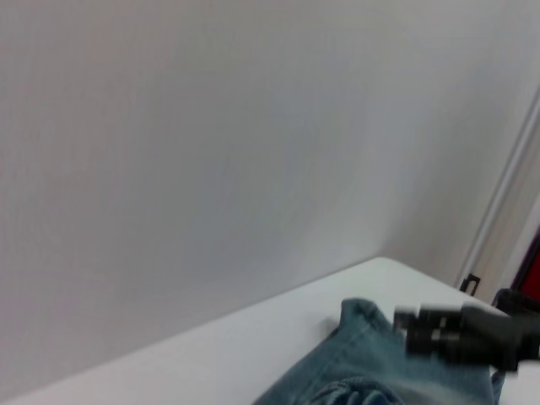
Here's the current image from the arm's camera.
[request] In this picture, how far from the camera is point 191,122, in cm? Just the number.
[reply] 39.2
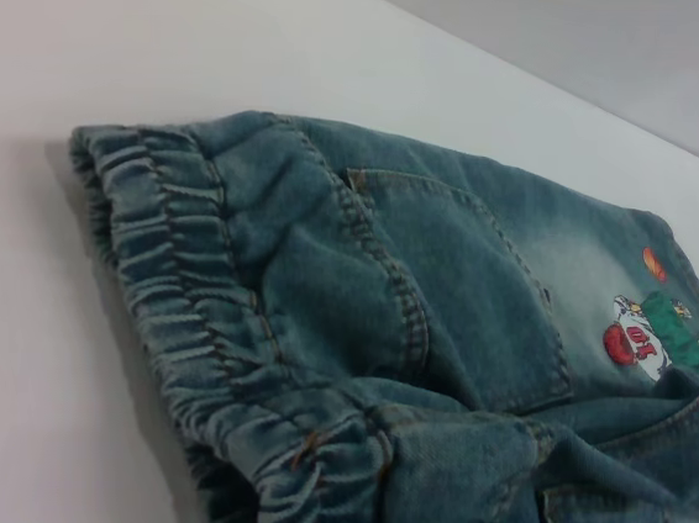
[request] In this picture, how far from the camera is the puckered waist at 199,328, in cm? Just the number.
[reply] 23.7
